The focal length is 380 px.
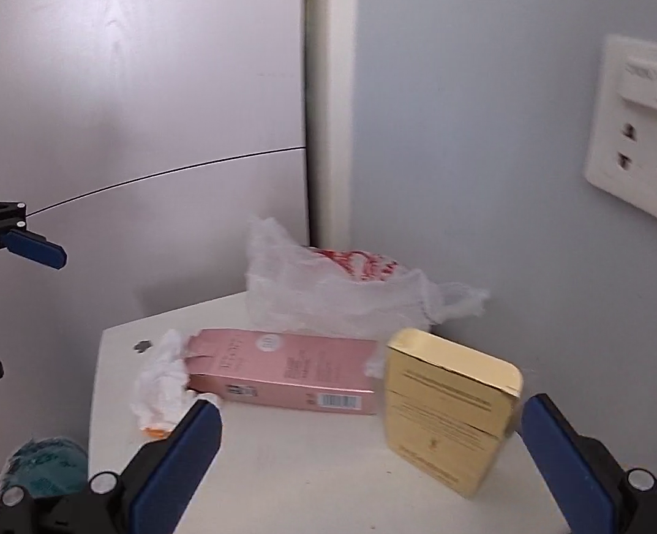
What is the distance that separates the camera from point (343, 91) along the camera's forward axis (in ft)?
1.51

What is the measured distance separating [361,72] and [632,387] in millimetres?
425

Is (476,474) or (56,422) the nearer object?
(476,474)

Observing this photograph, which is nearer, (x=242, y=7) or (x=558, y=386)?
(x=558, y=386)

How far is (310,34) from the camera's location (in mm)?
448

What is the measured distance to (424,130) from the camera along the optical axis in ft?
1.08

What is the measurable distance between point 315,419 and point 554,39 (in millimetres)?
322

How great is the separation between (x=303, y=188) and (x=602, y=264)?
45.1cm

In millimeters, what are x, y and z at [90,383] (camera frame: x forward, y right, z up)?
(556, -436, -194)

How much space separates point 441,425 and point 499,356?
0.11 meters

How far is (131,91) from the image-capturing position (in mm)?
411

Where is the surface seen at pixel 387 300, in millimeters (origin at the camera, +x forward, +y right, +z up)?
(299, 47, -27)

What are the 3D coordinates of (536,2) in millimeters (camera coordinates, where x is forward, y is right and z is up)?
(171, 125, 177)

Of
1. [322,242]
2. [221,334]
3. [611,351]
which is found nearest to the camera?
[611,351]

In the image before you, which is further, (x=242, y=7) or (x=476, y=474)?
(x=242, y=7)

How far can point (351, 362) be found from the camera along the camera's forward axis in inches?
11.56

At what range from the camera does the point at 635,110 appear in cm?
13.1

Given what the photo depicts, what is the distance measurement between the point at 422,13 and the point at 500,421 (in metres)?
0.34

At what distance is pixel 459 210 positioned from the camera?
307 millimetres

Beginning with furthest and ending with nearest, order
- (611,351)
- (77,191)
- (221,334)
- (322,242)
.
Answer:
1. (322,242)
2. (77,191)
3. (221,334)
4. (611,351)

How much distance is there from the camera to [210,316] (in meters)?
0.41

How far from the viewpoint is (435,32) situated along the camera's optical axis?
0.27 metres

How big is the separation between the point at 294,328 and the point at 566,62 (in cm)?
29.6
